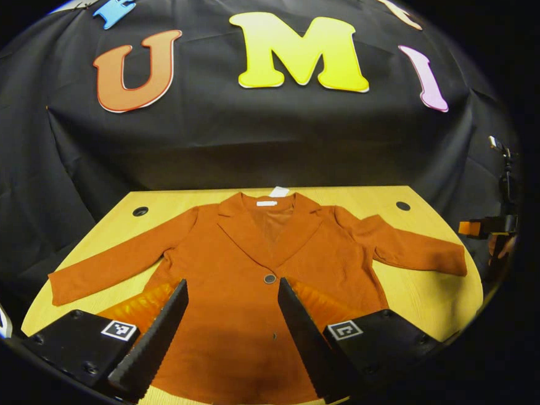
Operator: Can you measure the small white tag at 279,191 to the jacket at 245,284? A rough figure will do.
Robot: Roughly 14 inches.
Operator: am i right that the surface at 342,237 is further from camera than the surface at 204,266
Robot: Yep.
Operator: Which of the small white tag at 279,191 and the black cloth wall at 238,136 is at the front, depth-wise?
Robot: The black cloth wall is in front.
